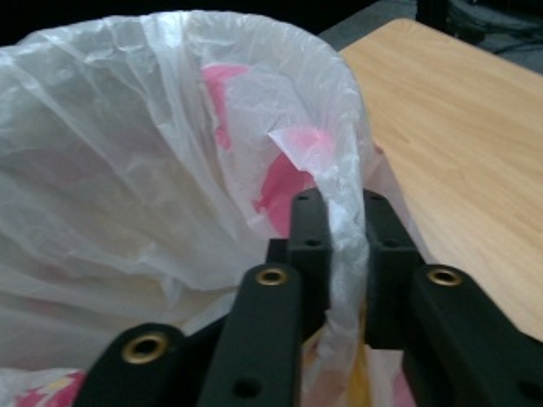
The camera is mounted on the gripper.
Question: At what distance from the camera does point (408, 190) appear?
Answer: 40.3 cm

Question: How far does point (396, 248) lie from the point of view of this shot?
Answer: 7.4 cm

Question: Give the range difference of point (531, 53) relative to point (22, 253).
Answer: 110.7 cm

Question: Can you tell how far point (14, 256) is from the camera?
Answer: 20.0 cm

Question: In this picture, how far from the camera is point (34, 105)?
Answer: 19.1 cm

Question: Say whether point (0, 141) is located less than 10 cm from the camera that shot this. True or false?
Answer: false

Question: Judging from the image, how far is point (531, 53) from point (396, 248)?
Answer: 166.7 cm

